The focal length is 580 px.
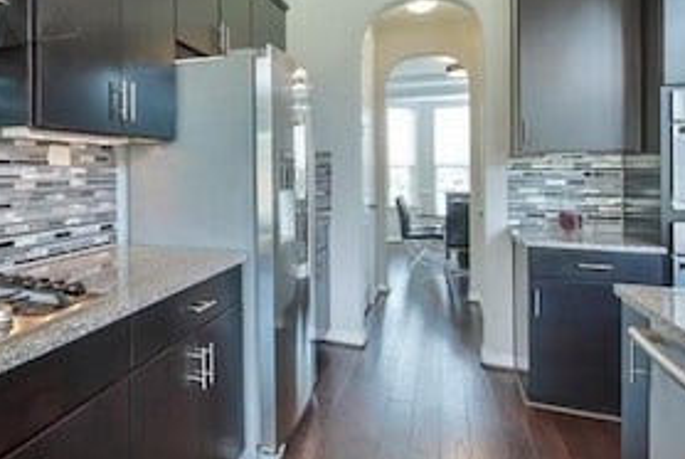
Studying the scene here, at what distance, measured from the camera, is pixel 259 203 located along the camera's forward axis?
7.39 ft

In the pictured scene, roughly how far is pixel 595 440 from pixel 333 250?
1.75 m

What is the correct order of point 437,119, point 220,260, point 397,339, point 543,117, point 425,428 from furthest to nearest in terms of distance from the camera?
point 437,119 > point 397,339 > point 543,117 > point 425,428 > point 220,260

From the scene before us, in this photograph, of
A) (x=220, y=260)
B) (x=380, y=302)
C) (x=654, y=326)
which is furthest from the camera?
(x=380, y=302)

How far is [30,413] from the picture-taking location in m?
1.05

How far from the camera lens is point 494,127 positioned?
3.91 metres

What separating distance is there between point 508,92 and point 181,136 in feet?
7.55

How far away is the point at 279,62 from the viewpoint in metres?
2.39

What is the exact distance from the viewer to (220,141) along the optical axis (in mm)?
2243

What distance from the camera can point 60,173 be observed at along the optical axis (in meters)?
1.97

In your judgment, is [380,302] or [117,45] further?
[380,302]

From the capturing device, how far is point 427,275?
7.29m

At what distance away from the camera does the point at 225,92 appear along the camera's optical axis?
2227 millimetres

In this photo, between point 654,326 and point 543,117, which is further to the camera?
point 543,117

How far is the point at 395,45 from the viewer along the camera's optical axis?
605 centimetres

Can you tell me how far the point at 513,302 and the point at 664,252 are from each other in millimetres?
934

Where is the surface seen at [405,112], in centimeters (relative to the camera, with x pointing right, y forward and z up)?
(86, 993, 197)

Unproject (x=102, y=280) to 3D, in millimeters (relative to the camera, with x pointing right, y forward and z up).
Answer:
(-737, 1645, -153)

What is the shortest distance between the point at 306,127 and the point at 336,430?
1.44m

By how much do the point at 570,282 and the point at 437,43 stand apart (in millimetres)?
3386

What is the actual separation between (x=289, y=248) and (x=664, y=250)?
1.76 metres

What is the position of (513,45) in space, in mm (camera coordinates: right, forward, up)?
(910, 3644, 1088)

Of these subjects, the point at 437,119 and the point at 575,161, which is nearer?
the point at 575,161
